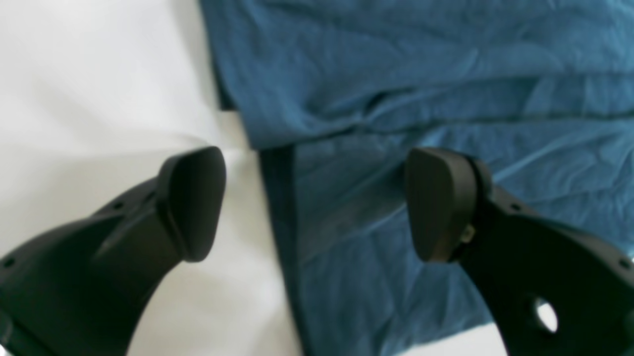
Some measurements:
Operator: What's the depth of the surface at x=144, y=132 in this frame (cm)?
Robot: 10.9 centimeters.
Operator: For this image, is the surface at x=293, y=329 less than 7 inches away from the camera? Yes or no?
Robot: yes
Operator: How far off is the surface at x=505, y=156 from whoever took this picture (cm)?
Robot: Depth: 12.4 centimeters.
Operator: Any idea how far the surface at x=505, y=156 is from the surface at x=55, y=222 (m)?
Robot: roughly 0.196 meters
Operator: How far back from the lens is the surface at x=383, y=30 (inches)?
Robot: Roughly 5.0 inches.
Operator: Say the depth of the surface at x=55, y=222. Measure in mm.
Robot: I'd estimate 107 millimeters.
